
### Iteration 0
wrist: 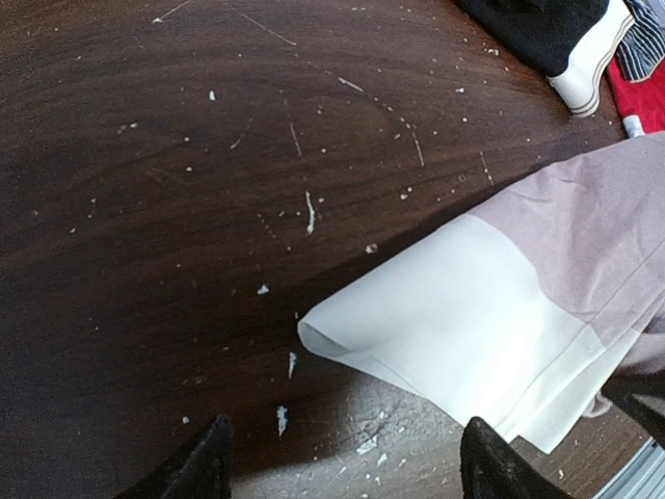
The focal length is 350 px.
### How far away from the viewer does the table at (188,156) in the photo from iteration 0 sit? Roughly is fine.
~5 inches


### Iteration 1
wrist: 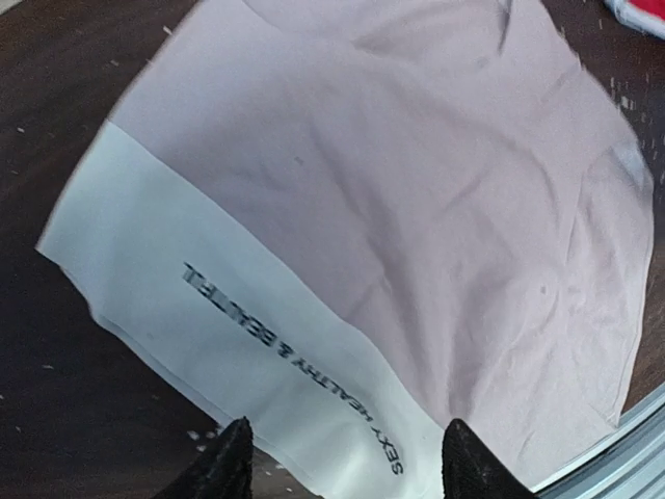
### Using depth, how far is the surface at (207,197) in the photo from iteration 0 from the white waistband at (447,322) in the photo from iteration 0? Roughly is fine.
~4 inches

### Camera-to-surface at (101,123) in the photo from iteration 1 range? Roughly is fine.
~6 inches


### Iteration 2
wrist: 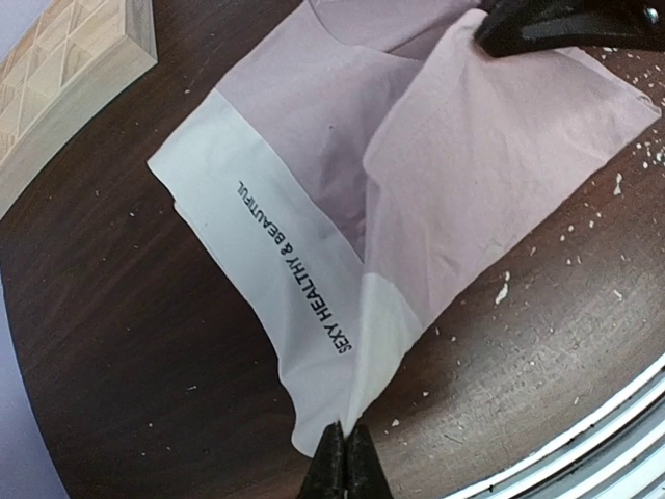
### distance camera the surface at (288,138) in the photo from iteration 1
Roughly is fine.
~6 inches


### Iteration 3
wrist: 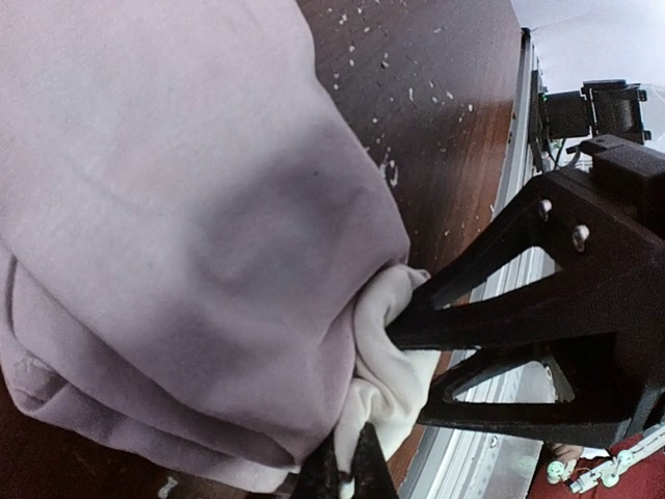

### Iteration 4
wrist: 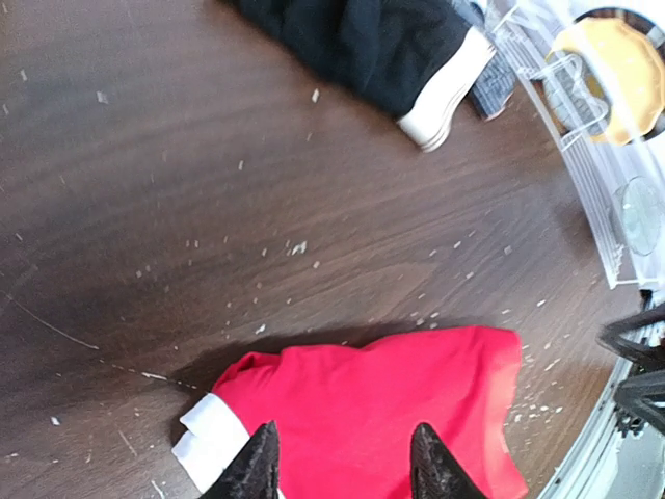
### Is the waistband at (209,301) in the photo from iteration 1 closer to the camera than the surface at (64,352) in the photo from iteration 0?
no

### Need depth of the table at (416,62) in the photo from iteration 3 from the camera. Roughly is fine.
~6 inches

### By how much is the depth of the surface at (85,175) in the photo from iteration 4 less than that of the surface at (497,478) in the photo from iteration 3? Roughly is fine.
5 inches

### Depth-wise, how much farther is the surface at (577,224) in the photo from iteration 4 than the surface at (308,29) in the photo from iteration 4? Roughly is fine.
~7 inches

